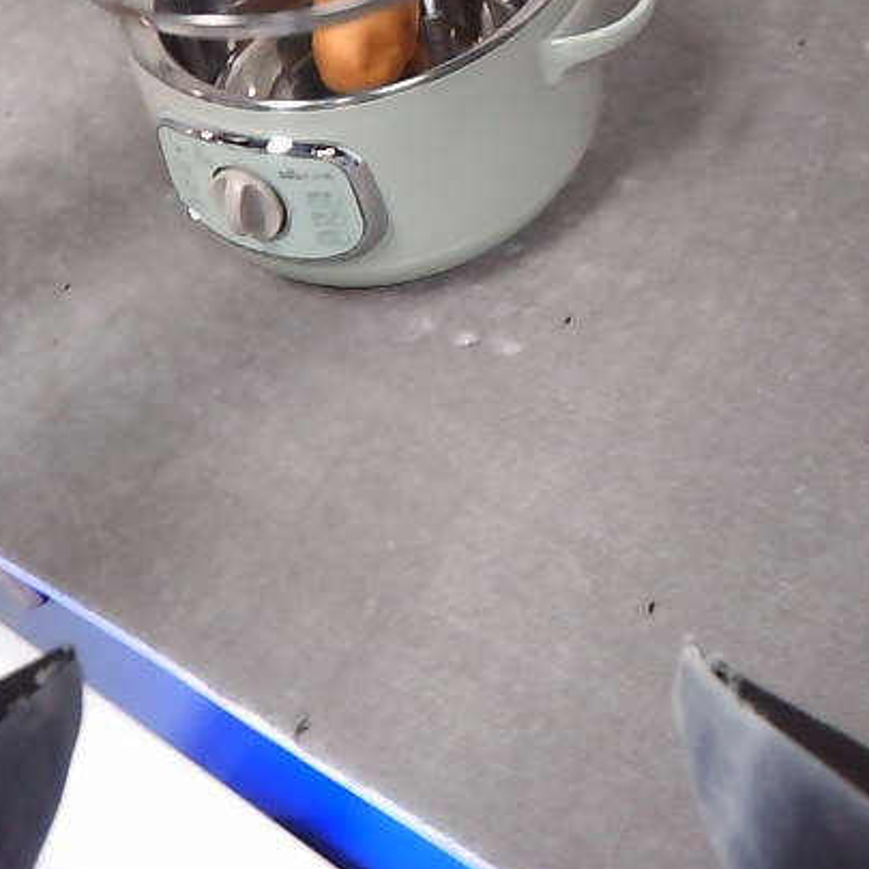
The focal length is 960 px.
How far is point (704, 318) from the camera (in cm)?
48.9
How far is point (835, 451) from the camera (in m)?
0.44
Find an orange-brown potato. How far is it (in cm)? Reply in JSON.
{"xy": [363, 54], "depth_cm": 49.8}
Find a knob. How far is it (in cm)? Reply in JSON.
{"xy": [254, 209], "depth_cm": 46.5}
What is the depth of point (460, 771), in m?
0.40
